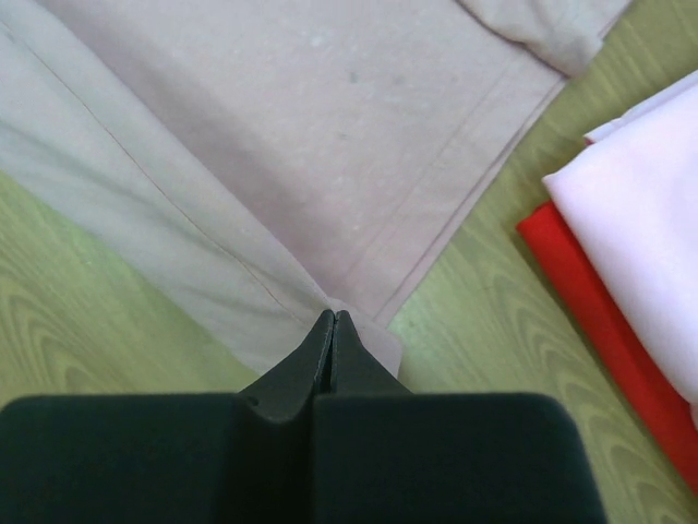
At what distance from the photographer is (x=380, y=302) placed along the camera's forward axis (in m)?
0.228

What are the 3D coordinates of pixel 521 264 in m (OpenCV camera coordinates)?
(0.093, 0.000, 0.234)

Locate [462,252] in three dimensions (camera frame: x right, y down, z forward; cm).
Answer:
(6.0, -0.6, 23.2)

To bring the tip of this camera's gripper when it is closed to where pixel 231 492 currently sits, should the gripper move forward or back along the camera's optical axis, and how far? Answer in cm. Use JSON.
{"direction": "back", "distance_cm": 11.1}

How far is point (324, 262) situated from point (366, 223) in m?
0.031

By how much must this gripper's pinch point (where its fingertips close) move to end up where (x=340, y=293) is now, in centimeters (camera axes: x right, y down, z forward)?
(0.0, -0.4, 7.7)

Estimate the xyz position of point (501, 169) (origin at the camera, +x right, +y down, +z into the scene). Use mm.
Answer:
(81, -51, 233)

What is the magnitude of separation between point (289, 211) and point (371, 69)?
87 mm

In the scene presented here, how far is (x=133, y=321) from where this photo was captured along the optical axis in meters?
0.221

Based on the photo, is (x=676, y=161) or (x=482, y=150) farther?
(x=482, y=150)

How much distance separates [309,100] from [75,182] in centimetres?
11.9

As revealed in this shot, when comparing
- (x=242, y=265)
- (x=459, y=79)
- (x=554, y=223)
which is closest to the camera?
(x=242, y=265)

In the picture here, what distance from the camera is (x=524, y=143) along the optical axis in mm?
234

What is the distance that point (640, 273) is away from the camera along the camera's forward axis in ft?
0.610

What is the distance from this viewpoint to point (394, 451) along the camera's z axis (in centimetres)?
3.1

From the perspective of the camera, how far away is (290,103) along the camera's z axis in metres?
0.224

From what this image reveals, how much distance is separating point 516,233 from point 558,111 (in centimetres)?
7.1

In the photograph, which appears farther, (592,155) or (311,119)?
(311,119)

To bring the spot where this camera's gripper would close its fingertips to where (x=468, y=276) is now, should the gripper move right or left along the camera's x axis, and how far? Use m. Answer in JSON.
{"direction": "right", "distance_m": 0.069}

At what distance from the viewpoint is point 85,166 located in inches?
7.33

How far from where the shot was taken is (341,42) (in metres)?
0.226

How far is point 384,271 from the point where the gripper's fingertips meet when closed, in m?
0.083

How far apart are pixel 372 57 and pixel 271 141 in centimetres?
7.0

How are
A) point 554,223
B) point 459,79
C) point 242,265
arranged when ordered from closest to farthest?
point 242,265
point 554,223
point 459,79

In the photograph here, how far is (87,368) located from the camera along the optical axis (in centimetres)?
22.0

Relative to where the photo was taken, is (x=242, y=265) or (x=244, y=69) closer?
(x=242, y=265)

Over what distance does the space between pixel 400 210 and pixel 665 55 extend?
175mm
